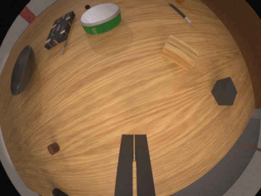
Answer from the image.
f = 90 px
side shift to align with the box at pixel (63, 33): left 0.16m
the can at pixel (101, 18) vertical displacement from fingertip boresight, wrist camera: up 0.18m
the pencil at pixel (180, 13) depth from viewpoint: 0.15m
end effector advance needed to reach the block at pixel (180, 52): 0.06m
